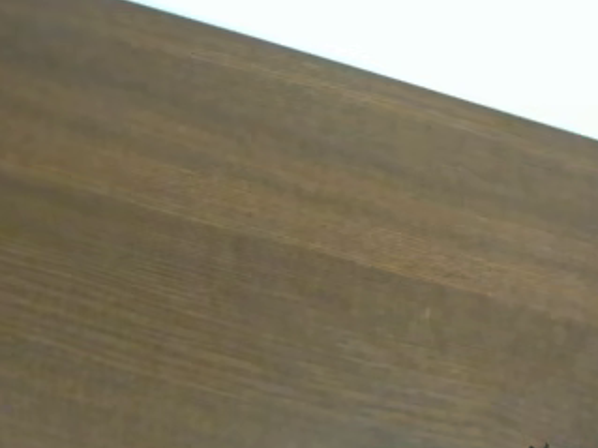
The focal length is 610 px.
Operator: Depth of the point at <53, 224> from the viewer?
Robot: Approximately 0.382 m.
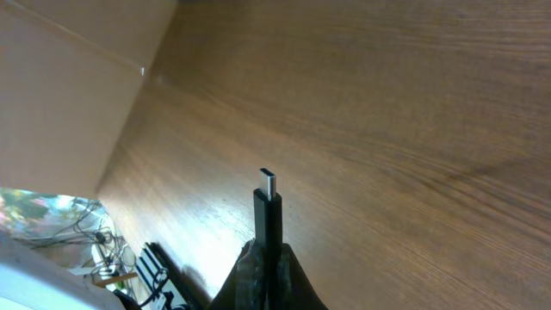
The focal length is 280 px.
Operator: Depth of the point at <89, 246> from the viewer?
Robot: Approximately 2.224 m.
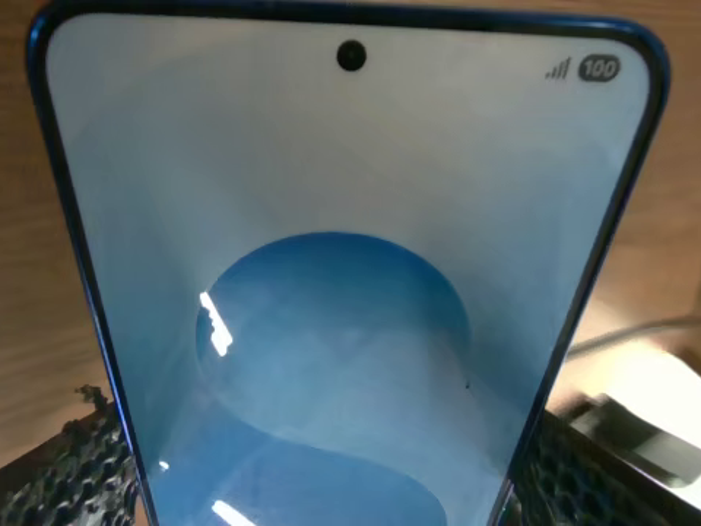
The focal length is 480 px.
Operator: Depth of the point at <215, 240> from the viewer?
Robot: Approximately 0.073 m.
